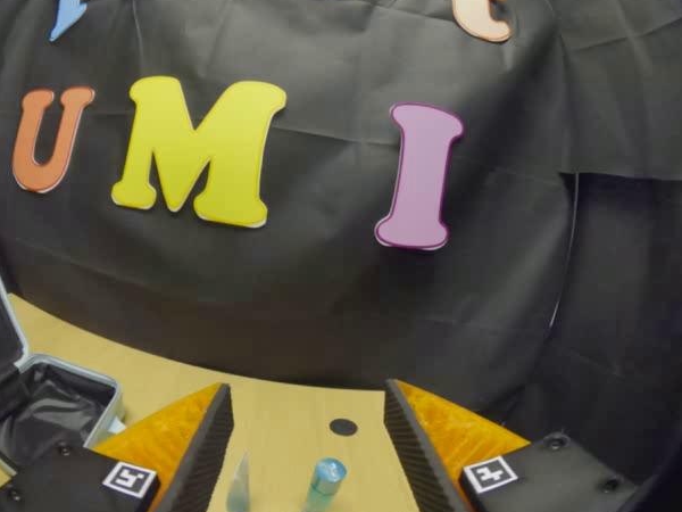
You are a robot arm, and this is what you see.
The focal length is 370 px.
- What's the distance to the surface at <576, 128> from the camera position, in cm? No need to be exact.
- 90 cm.
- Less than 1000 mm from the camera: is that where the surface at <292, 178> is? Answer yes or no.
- Yes.
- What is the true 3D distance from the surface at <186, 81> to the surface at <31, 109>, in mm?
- 537 mm.
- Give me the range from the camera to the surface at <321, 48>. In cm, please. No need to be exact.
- 78 cm.
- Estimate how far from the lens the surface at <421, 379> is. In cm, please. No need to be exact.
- 92 cm.
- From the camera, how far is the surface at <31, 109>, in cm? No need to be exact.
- 74 cm.
